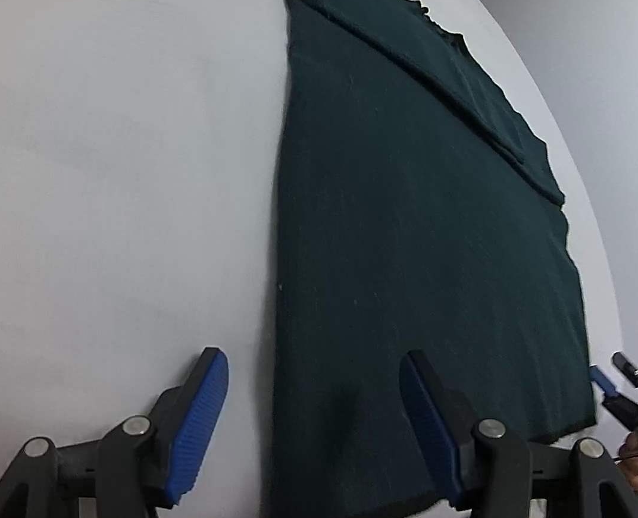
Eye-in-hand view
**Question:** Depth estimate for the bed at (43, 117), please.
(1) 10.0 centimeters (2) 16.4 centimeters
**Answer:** 1

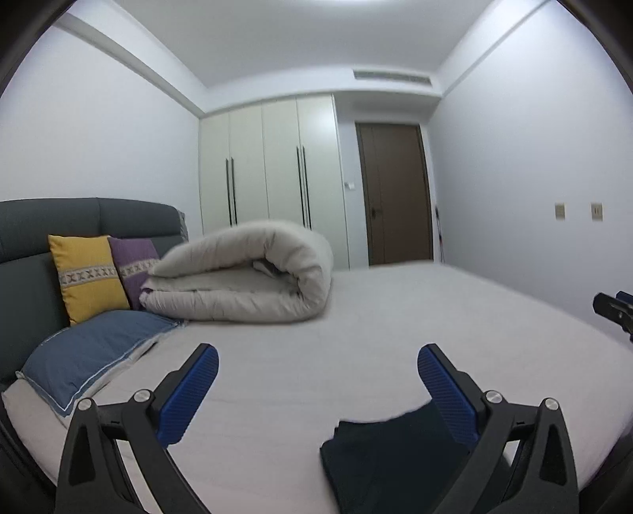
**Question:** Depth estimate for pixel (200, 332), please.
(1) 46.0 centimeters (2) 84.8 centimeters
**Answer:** 2

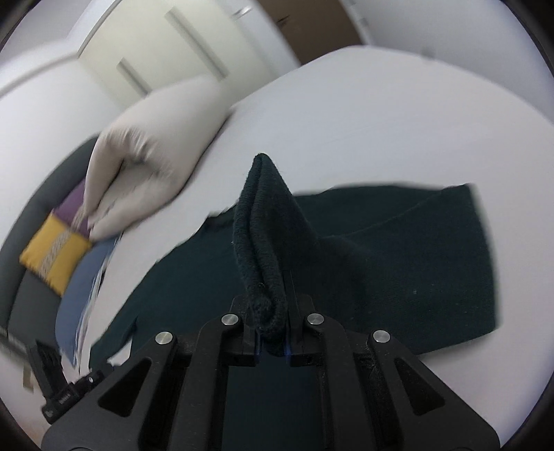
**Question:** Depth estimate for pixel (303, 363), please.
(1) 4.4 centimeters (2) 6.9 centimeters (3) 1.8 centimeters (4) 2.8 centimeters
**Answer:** 2

